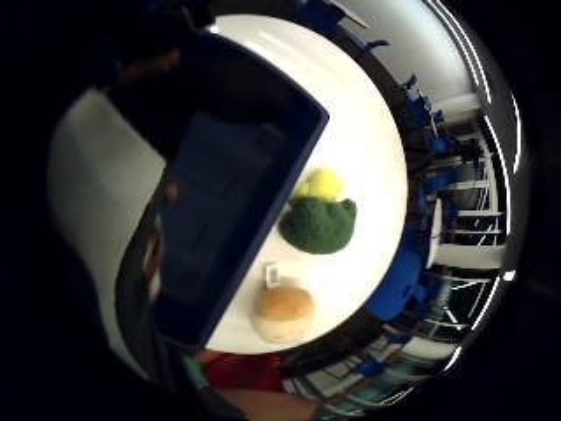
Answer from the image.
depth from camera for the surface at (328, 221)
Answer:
about 19.6cm
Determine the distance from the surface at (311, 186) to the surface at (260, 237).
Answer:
about 13.6cm
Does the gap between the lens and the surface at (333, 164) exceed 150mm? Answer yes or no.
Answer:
yes
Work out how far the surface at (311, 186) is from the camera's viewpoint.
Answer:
about 23.2cm
